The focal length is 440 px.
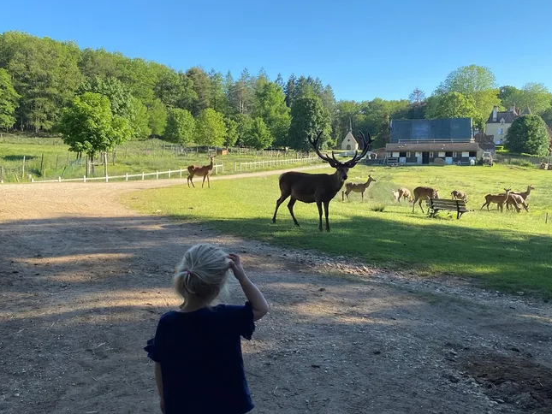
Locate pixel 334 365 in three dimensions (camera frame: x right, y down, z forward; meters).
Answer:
(0.63, 1.72, 4.73)

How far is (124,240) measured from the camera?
1077 cm

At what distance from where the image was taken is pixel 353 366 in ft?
15.5

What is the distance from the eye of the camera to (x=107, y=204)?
17736mm

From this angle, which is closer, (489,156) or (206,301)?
(206,301)

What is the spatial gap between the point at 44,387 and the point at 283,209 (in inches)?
562

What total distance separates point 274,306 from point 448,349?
2.41 m

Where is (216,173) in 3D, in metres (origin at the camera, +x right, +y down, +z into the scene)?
(-5.96, -3.38, 43.99)

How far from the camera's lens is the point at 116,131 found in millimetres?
37047

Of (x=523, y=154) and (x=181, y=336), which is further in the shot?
(x=523, y=154)

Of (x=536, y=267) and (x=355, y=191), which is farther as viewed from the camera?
(x=355, y=191)

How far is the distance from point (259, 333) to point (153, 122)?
254 feet

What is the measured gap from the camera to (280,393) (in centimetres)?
408

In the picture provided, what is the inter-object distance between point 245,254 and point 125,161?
46.4m

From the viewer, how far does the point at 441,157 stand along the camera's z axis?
7520cm

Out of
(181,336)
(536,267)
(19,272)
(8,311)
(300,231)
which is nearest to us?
(181,336)

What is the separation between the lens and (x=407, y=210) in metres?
22.1

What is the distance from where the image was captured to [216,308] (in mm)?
2441

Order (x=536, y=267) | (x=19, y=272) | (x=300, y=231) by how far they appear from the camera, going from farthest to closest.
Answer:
(x=300, y=231) > (x=536, y=267) > (x=19, y=272)

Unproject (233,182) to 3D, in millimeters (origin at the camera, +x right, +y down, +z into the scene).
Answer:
(-3227, -1814, 32864)

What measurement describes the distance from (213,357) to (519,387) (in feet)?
11.7

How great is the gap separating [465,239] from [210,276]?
41.3ft

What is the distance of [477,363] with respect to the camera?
197 inches
